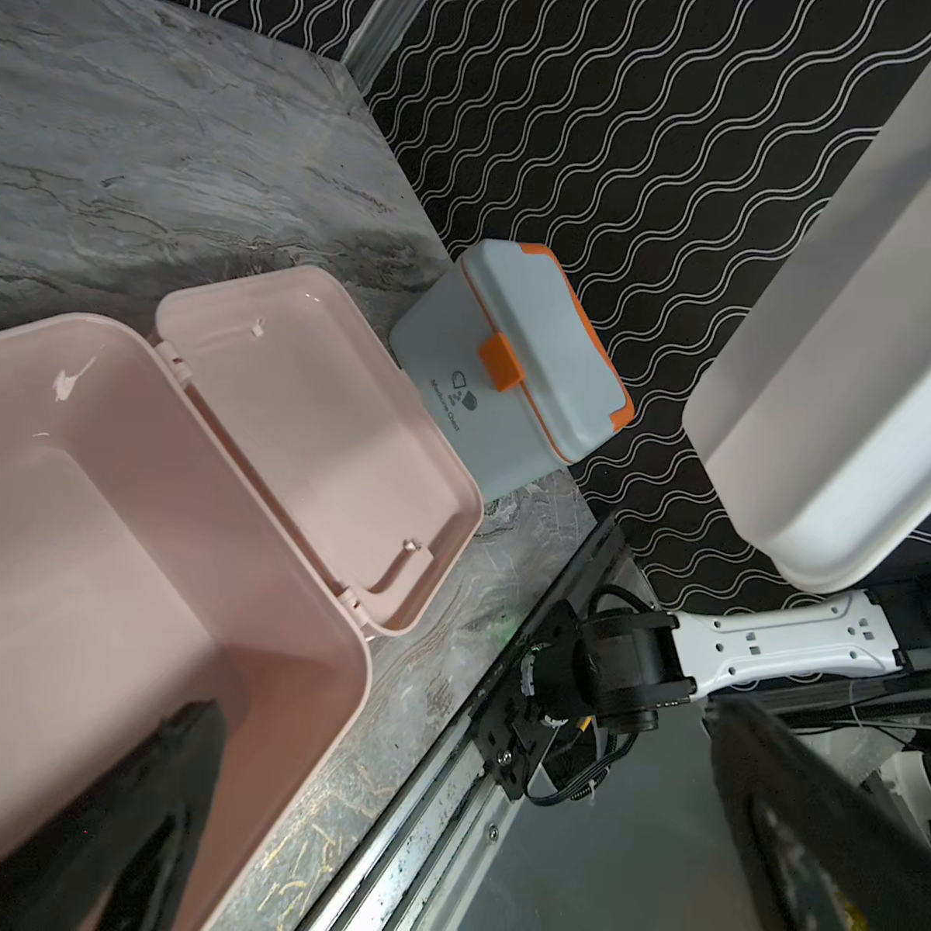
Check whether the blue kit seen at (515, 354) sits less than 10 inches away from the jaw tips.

Nope.

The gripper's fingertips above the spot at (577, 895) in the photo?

Yep.

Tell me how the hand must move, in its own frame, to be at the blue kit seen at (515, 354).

Right by 1.5 inches, then down by 2.4 inches, then forward by 15.5 inches.

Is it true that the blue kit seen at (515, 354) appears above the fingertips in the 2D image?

Yep.

